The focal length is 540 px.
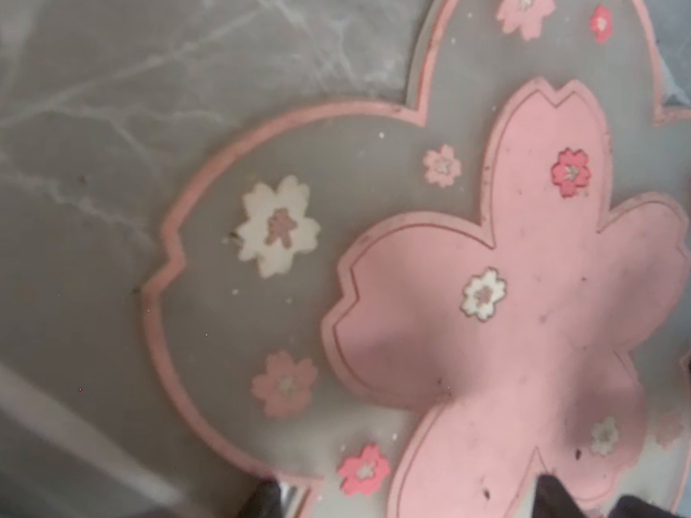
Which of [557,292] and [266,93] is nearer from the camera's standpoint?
[266,93]

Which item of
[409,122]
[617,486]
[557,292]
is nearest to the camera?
[409,122]

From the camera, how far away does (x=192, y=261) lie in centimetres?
8.9

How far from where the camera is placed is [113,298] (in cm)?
8.6

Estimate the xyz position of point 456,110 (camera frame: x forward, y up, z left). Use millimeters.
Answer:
(100, 27, -22)

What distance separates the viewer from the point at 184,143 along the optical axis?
8.4 centimetres

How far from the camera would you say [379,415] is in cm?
10.7

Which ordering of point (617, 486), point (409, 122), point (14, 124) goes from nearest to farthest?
point (14, 124) < point (409, 122) < point (617, 486)

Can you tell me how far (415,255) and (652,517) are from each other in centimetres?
6.8

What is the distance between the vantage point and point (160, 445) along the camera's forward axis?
9.3cm

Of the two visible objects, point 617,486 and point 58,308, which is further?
point 617,486

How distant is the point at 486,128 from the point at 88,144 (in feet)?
0.225

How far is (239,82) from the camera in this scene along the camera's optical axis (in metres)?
0.085

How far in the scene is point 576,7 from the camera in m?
0.104

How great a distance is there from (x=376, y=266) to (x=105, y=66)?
2.06 inches

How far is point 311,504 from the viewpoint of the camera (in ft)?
0.347

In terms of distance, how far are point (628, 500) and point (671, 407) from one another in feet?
0.160

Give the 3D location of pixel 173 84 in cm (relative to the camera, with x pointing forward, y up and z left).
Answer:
(8.2, 2.5, 2.5)

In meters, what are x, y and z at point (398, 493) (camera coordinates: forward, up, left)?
(0.113, -0.044, -0.011)

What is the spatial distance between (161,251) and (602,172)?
94 mm

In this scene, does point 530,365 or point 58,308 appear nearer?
point 58,308

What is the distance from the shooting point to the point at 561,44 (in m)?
0.105
